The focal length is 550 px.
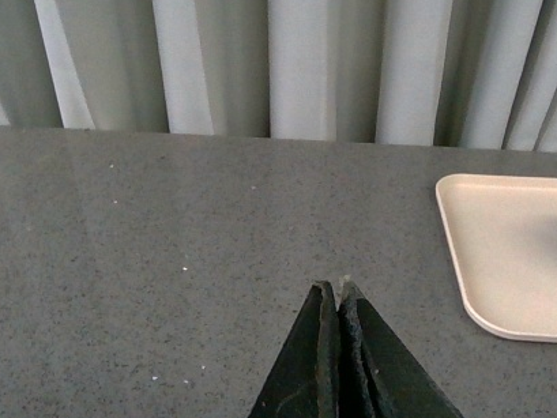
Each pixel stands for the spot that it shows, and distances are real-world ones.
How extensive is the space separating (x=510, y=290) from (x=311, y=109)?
0.315 metres

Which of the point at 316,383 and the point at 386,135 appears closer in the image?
the point at 316,383

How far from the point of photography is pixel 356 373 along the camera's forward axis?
79 millimetres

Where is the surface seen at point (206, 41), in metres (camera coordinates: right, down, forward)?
(-0.081, -0.187, 0.601)

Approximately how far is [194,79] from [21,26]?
0.219 meters

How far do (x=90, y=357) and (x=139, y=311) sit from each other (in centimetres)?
5.3

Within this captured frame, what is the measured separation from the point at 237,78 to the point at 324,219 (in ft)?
0.768

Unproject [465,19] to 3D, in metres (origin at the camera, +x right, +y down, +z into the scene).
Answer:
(0.210, -0.212, 0.598)

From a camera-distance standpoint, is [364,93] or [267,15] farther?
[364,93]

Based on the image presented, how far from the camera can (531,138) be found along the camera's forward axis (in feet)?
2.139

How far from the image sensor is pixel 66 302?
436mm

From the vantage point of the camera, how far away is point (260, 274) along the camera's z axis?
1.531 feet

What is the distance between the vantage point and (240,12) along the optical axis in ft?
2.019

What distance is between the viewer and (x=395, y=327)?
41.5cm

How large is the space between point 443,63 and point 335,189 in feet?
0.633

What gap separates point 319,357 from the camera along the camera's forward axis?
78 mm

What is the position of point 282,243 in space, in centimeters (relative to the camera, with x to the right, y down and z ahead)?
(0.4, 3.1, 50.4)

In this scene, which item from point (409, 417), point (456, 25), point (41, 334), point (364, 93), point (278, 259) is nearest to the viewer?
point (409, 417)

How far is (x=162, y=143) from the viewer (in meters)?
0.680

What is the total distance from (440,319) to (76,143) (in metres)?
0.485

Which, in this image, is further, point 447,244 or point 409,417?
point 447,244

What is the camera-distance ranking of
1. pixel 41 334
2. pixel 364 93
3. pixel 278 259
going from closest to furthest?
1. pixel 41 334
2. pixel 278 259
3. pixel 364 93

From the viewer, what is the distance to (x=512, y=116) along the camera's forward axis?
2.119ft
